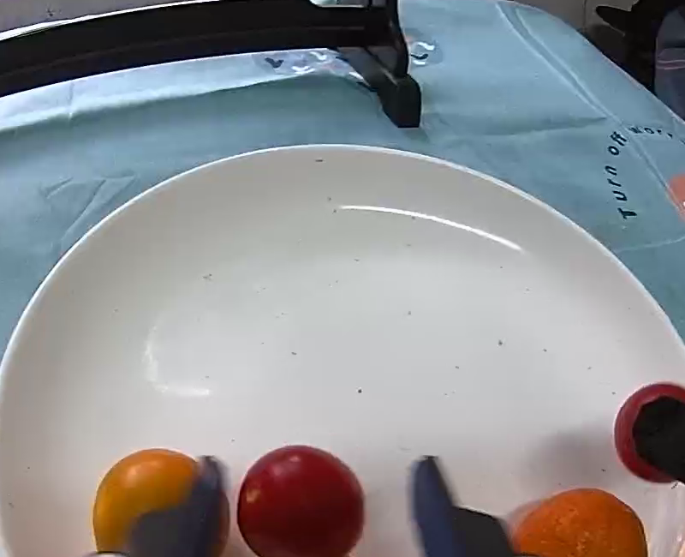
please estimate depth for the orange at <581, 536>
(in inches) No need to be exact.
5
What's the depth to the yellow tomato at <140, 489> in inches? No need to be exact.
5
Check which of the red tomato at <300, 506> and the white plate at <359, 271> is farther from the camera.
white plate
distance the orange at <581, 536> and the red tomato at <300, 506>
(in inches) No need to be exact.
3
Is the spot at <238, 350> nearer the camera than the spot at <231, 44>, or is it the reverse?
spot at <238, 350>
